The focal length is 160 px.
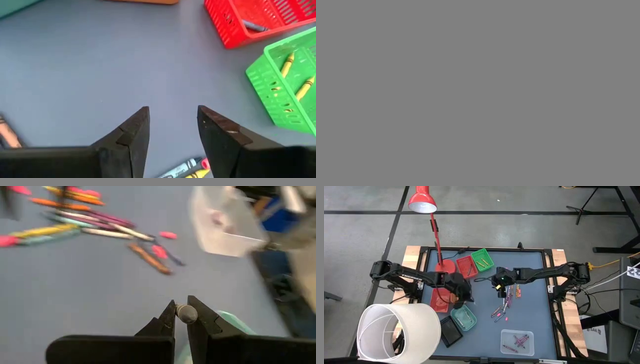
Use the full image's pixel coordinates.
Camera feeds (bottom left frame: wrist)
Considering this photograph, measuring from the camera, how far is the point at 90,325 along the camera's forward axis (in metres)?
0.21

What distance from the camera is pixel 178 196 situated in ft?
1.43

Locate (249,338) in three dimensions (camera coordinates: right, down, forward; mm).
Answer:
(21, 14, 36)

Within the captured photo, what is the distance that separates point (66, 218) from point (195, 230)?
27.1 centimetres

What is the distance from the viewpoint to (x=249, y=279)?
35.4cm

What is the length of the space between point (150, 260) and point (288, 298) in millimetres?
300

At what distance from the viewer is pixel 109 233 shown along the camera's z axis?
0.29m

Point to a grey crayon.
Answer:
[186,313]

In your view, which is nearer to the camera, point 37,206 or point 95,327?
point 95,327

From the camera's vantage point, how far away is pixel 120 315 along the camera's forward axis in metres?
0.23

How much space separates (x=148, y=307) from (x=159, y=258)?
0.10 meters

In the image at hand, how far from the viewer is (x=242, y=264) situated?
1.220 feet

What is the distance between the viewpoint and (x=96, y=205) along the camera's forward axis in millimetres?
327

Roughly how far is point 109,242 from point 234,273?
26.8 cm

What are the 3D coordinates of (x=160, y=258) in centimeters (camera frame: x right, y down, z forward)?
(0.2, -3.4, 30.2)

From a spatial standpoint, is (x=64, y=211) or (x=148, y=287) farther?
(x=64, y=211)

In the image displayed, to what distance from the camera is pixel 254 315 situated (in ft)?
1.00

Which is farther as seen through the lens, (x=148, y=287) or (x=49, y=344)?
(x=148, y=287)
